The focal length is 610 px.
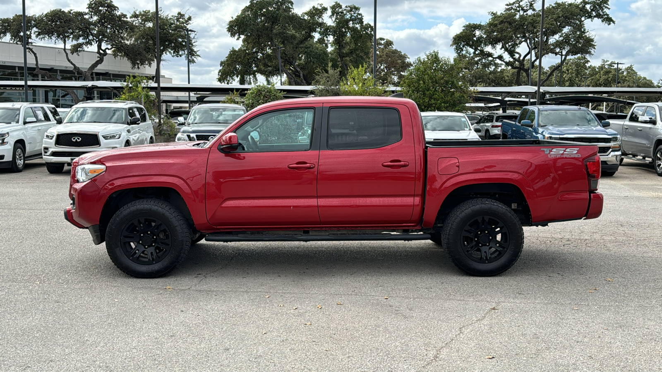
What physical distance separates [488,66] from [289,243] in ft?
176

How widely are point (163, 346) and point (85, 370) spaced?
574 millimetres

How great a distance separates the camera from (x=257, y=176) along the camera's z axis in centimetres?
597

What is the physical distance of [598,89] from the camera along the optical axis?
144ft

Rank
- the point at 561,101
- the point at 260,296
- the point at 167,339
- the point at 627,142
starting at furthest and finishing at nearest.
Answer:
1. the point at 561,101
2. the point at 627,142
3. the point at 260,296
4. the point at 167,339

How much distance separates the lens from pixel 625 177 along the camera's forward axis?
16.0 meters

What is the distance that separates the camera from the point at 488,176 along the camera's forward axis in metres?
6.04

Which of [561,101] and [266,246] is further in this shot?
[561,101]

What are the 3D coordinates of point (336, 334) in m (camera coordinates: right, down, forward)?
(0.04, 1.12, 4.61)

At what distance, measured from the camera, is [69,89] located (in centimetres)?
4972

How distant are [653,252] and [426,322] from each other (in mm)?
3921

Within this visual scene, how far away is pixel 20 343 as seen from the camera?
4422 mm

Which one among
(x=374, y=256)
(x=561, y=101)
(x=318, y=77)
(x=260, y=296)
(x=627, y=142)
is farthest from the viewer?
(x=561, y=101)

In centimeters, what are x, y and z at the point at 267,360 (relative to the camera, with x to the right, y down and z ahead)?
(-43, 117, 412)

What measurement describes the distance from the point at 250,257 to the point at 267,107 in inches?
74.3

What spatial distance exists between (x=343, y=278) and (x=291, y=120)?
1.68m

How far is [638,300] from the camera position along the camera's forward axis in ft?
17.9

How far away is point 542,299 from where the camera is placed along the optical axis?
5.50 metres

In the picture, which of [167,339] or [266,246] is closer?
[167,339]

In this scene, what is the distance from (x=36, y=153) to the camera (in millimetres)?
17453

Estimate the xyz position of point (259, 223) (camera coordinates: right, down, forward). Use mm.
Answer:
(-714, 372, 6090)

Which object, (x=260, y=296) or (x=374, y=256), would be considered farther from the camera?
(x=374, y=256)

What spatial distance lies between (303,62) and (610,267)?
5382 cm
